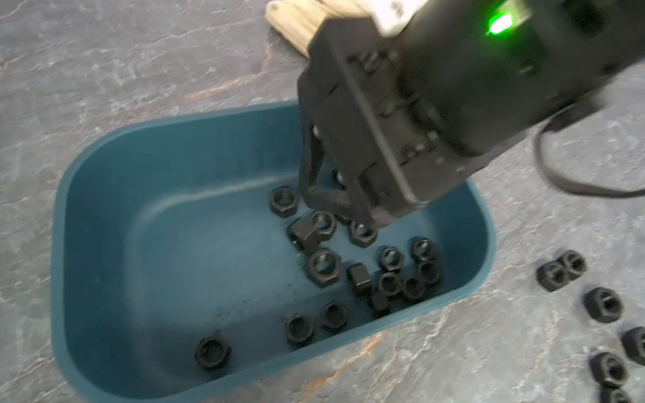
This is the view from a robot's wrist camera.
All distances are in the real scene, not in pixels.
Can you estimate how far the point at (329, 61) is from the point at (515, 59)? A rough figure will do. Reply in plain English. -> Around 2 inches.
From the viewpoint of this shot, is the point at (515, 59) under 9 inches away? -> yes
how far between the point at (609, 71) and the point at (121, 231)
A rough figure will do. Reply in plain English. -> That's roughly 11 inches.
Find the depth of the point at (177, 334). A rough figure will do. Reply in plain English. -> It's about 9 inches away.
Can you estimate how far the point at (445, 236) is from the point at (177, 334)? A rough figure will do. Reply in plain English. -> About 8 inches, straight-line.
Does the gap between the lens and the point at (445, 236) exceed 18 inches? -> no
Which of these two is further from the camera: the point at (97, 377), the point at (609, 71)? Reply in plain English. -> Probably the point at (97, 377).
